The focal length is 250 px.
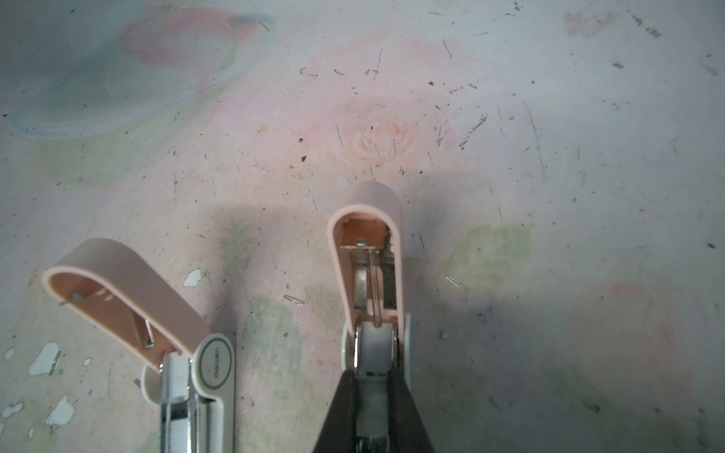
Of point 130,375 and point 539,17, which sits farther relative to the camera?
point 539,17

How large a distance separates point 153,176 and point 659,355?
30.2cm

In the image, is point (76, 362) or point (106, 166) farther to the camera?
point (106, 166)

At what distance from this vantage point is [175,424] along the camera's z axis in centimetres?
11.2

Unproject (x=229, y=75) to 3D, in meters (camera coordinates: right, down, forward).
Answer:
(-0.115, -0.126, 0.212)

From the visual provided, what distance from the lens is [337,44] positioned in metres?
0.20

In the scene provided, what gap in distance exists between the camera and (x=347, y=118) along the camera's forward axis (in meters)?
0.17

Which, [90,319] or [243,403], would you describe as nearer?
[90,319]

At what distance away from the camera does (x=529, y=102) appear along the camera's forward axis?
0.500 ft

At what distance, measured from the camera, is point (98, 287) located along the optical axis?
9.2 centimetres

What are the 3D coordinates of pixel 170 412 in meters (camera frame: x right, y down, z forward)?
(-0.088, 0.073, 0.113)

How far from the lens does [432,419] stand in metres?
0.11

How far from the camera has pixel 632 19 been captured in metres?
0.16

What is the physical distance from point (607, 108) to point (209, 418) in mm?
253

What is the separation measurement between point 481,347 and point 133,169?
0.26 meters

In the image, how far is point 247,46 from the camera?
8.70 inches

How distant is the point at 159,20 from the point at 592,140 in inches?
15.39

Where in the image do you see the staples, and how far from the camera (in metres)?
(373, 353), 0.099 metres
